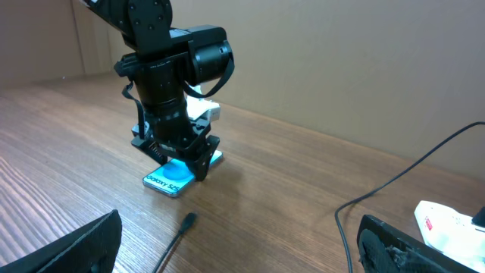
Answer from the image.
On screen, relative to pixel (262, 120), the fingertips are lower.
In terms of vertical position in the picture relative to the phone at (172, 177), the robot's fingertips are further down.
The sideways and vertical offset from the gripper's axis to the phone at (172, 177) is 10.9 cm left and 15.0 cm down.
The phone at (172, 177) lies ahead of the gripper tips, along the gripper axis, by 25.2 cm.
